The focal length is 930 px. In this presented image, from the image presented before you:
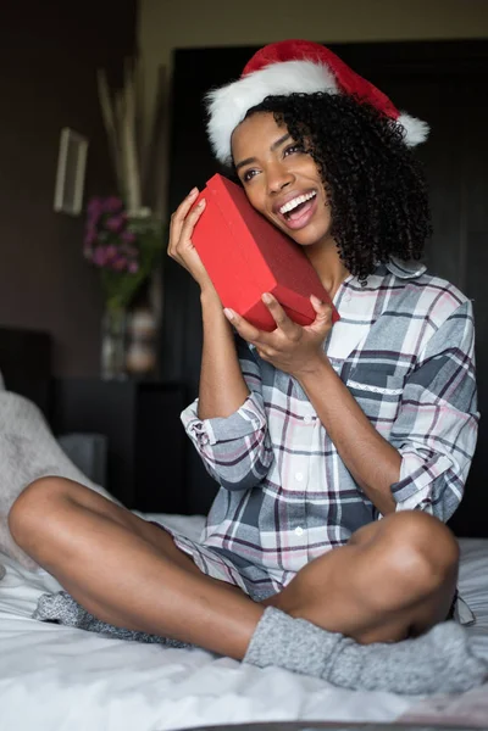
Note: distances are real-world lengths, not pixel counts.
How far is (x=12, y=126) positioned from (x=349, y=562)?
2.21m

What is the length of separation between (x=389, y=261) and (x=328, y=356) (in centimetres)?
20

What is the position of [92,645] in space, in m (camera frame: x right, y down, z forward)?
(-0.19, 0.34, 1.14)

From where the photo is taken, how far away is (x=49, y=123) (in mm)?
3102

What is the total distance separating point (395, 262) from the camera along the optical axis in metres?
1.49

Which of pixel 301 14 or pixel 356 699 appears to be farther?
pixel 301 14

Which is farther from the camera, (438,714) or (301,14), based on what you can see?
(301,14)

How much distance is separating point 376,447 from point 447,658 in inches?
13.9

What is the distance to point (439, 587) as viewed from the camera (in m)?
1.04

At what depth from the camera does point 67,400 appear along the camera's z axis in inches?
117

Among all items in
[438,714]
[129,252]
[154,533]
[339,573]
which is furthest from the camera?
[129,252]

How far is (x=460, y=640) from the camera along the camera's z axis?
3.07ft

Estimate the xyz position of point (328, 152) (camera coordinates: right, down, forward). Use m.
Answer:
(0.13, -0.33, 1.45)

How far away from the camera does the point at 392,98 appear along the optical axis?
11.6ft

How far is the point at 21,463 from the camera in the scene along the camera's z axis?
1.79m

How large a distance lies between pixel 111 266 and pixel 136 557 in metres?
2.36

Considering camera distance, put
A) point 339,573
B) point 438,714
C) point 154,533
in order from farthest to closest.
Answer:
point 154,533 > point 339,573 > point 438,714

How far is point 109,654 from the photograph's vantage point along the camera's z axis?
1.09 meters

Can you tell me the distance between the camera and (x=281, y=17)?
367cm

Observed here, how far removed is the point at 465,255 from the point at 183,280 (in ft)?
3.59

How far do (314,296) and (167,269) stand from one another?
2.47 m

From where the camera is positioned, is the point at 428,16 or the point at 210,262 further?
the point at 428,16

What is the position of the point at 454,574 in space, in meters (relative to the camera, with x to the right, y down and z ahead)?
(0.24, 0.24, 1.06)
